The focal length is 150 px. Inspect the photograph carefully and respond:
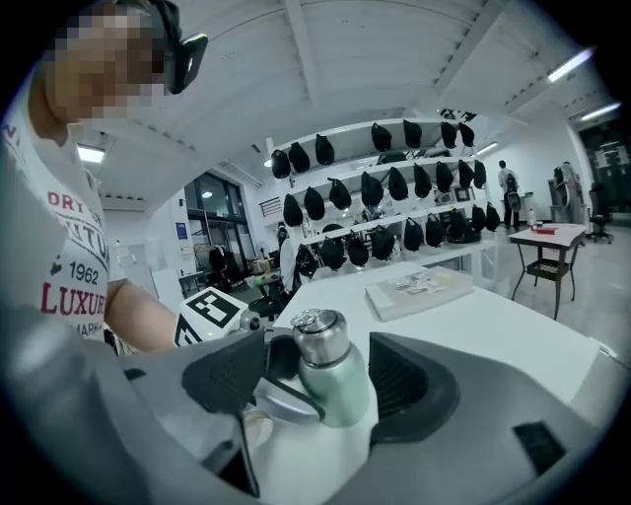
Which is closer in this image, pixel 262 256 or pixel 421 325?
pixel 421 325

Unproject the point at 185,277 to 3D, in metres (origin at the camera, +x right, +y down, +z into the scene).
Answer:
(-2.976, 0.432, 2.792)

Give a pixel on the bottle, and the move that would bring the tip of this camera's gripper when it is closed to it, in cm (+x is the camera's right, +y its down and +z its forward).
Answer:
(330,380), offset (2.1, 5.8, 0.8)

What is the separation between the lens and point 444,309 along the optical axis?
0.879 feet

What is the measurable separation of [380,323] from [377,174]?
3.827ft

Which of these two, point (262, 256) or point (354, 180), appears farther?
point (262, 256)

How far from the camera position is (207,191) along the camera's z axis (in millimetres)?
4363

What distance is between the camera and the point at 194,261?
126.47 inches

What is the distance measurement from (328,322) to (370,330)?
221 millimetres

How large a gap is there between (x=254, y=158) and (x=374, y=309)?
6537 mm

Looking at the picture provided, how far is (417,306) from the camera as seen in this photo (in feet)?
0.96

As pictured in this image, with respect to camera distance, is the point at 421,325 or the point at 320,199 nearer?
the point at 421,325

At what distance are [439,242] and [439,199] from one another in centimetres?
69.4

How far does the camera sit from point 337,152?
1336 mm

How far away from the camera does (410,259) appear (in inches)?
44.81

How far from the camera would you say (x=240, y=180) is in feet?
18.99

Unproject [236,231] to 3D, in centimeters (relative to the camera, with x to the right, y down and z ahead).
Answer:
(-318.9, -110.6, 555.5)

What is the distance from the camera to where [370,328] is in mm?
303
